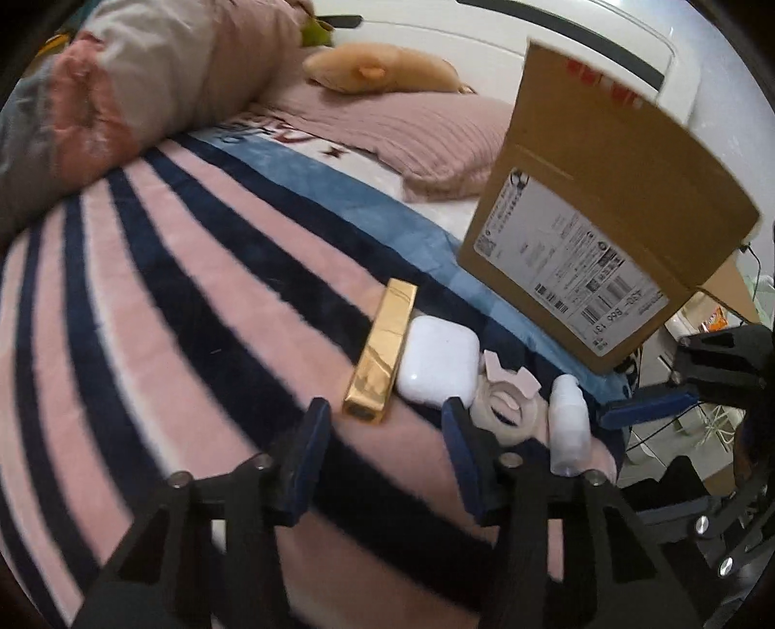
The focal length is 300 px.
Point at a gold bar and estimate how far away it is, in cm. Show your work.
Pixel: (383, 356)
Edge pixels: (364, 344), (401, 357)
Size in the image = √((401 − 364)² + (357 − 344)²) = 39 px
Actual size ≈ 1.9 cm
Depth = focal length × actual size ÷ size in the image = 300 × 1.9 ÷ 39 = 14.6 cm
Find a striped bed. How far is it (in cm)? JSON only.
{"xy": [160, 290], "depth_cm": 14.9}
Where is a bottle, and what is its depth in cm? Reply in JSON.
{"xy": [569, 426], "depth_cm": 13.4}
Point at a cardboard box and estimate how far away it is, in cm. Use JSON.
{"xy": [601, 227], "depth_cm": 13.1}
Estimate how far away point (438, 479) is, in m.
0.122
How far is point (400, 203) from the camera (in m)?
0.267
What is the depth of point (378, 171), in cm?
30.2
